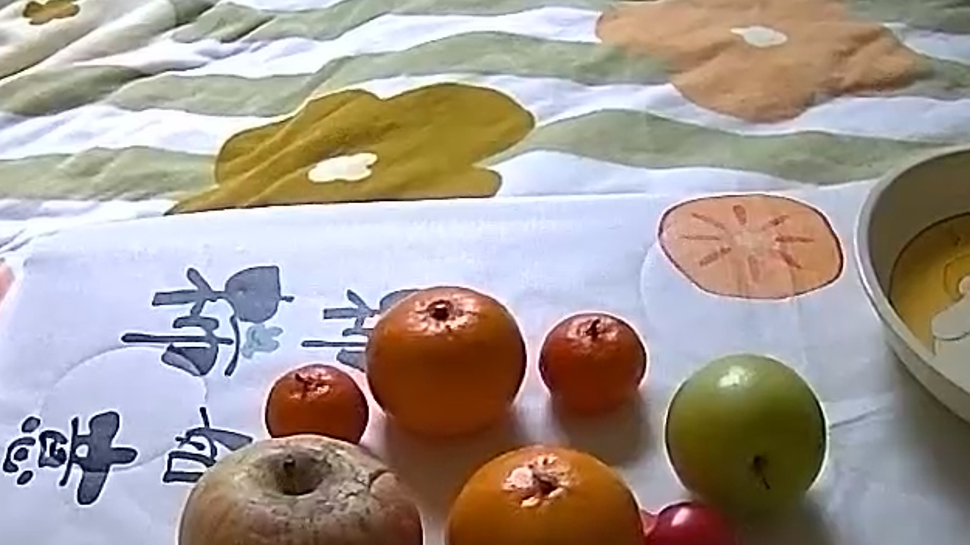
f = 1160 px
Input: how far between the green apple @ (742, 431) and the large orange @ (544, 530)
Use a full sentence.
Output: The segment joining the green apple @ (742, 431) and the large orange @ (544, 530) has a length of 0.078 m.
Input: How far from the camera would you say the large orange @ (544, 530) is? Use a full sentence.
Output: Measured from the camera, the large orange @ (544, 530) is 0.342 m away.
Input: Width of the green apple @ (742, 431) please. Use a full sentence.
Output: To grasp the green apple @ (742, 431), the gripper must open about 0.055 m.
